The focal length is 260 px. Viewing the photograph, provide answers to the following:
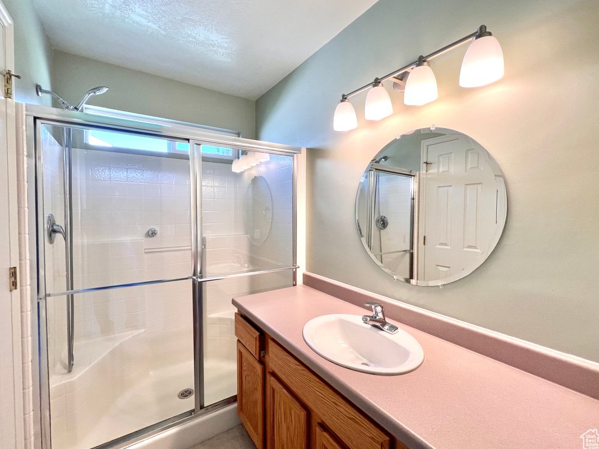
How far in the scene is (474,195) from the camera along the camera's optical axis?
1.02 metres

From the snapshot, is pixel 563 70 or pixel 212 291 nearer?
pixel 563 70

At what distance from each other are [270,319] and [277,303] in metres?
0.22

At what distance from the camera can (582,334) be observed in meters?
0.78

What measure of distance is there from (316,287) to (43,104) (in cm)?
204

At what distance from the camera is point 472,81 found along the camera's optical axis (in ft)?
3.02

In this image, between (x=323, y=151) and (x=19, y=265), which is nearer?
(x=19, y=265)

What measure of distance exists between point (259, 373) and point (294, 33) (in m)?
1.98

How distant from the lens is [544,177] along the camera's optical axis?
0.84 m

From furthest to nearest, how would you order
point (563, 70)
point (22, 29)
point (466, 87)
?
1. point (22, 29)
2. point (466, 87)
3. point (563, 70)

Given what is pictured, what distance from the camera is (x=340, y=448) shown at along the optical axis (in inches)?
32.4

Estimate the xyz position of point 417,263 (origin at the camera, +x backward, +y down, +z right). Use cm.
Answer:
(-122, 18, 55)

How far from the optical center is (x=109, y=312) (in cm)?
167

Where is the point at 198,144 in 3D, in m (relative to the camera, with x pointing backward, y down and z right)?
(-1.58, -0.49, -0.62)

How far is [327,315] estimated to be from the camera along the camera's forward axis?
1300 mm

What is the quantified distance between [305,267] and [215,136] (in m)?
1.10

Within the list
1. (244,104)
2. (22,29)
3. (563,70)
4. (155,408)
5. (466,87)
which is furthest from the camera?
(244,104)

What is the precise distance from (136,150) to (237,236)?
85 cm

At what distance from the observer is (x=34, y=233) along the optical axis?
117cm

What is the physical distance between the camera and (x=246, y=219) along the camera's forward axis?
192 centimetres

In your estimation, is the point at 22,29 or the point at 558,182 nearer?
the point at 558,182

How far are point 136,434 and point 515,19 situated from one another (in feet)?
8.52

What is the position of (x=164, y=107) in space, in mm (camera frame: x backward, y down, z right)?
(-2146, -979, -1131)
